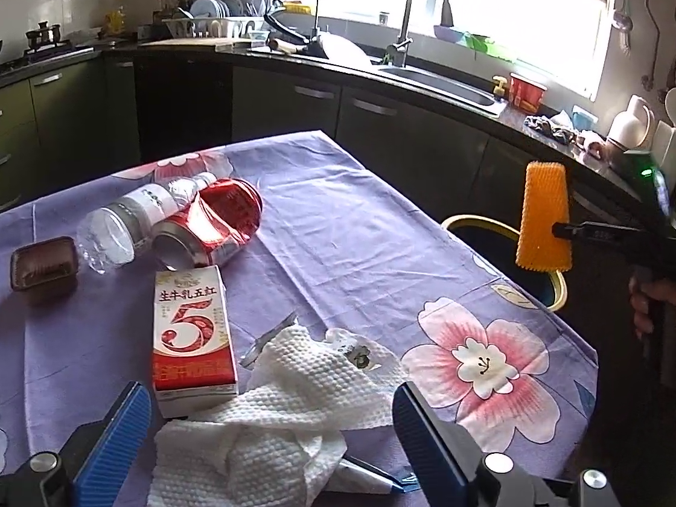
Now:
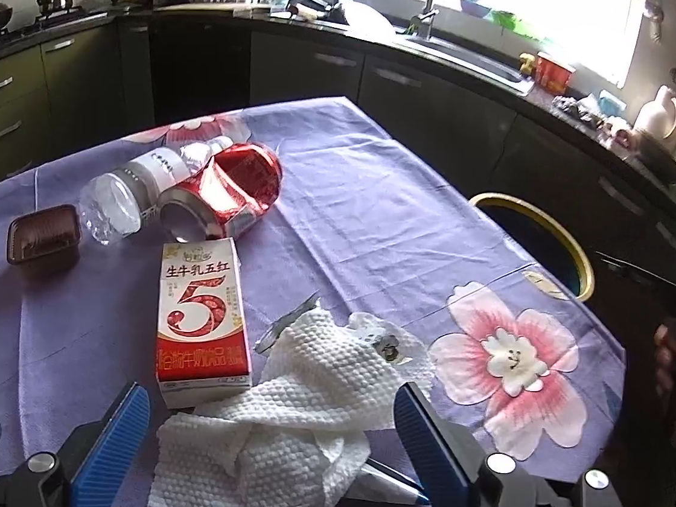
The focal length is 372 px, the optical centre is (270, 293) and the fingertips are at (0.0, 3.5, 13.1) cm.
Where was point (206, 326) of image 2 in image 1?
[196, 343]
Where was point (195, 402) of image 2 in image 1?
[188, 411]
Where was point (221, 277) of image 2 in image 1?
[208, 300]
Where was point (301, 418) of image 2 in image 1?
[283, 419]
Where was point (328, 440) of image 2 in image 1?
[307, 438]
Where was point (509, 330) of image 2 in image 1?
[478, 339]
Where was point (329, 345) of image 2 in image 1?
[306, 356]
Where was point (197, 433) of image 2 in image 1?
[190, 437]
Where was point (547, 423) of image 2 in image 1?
[519, 422]
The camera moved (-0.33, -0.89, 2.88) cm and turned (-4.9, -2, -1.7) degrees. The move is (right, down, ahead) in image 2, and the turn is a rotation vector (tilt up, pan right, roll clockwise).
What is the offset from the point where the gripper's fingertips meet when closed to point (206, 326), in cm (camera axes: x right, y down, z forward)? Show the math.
Match in image 1: (196, 343)
Lens distortion: small
With the camera's turn undone = (196, 343) rotated by (4.9, 2, 1.7) degrees = (209, 309)
Parallax in y = 309 - 326 = -17 px
Pixels from centre = 309 - 293 = 16 px
Depth = (focal length * move down - pixels from centre * move ahead) / parallax = (372 * (-0.89) - 16 * 2.88) / (-17) = (-331.08 - 46.08) / (-17) = -377.16 / (-17) = 22.2 cm
Right of the camera = (x - centre x) * depth / focal length = (206 - 270) * 22.2 / 372 = -3.8 cm
Down from the camera = (y - centre y) * depth / focal length = (326 - 293) * 22.2 / 372 = 2.0 cm
Offset = (right, down, depth) - fingertips = (-3.8, 2.0, 22.2) - (0.0, 3.5, 13.1) = (-3.8, -1.5, 9.1) cm
Between the fingers? no
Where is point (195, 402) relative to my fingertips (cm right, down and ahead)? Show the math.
Match in image 1: (188, 411)
Lens distortion: small
With the camera's turn undone = (188, 411) rotated by (4.9, 2, 1.7) degrees = (200, 374)
Parallax in y = 374 - 402 = -28 px
Pixels from centre = 374 - 293 = 81 px
Depth = (focal length * move down - pixels from centre * move ahead) / parallax = (372 * (-0.89) - 81 * 2.88) / (-28) = (-331.08 - 233.28) / (-28) = -564.36 / (-28) = 20.2 cm
Right of the camera ≈ -4.3 cm
Down from the camera ≈ 6.2 cm
Offset = (right, down, depth) - fingertips = (-4.3, 6.2, 20.2) - (0.0, 3.5, 13.1) = (-4.3, 2.7, 7.1) cm
Between the fingers? no
